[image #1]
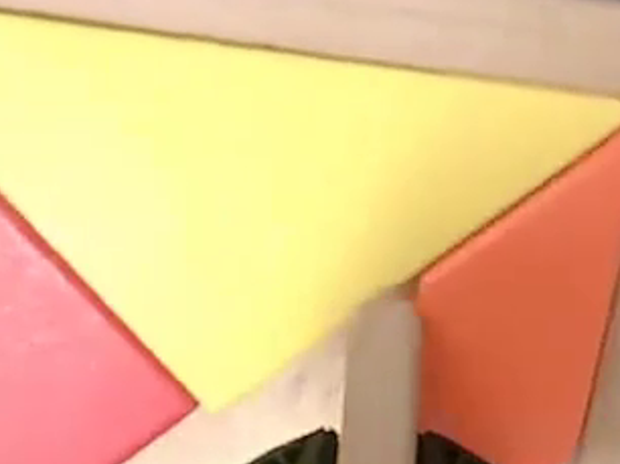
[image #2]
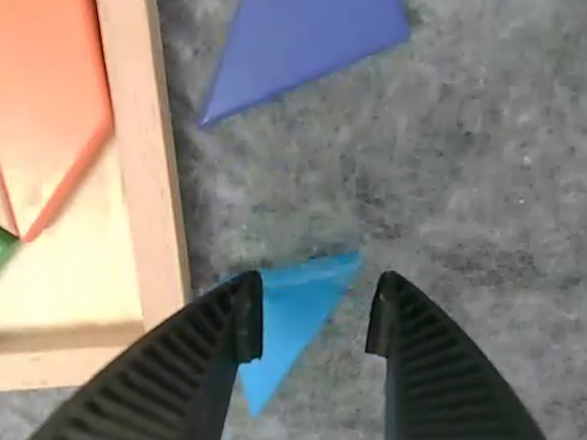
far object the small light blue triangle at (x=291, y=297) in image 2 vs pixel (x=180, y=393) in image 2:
The small light blue triangle at (x=291, y=297) in image 2.
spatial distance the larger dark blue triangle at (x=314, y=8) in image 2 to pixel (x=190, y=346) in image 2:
6.9 cm.
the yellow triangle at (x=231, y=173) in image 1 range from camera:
12.0 cm.
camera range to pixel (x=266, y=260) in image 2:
13.8 cm.
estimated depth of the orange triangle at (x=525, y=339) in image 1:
12.1 cm.
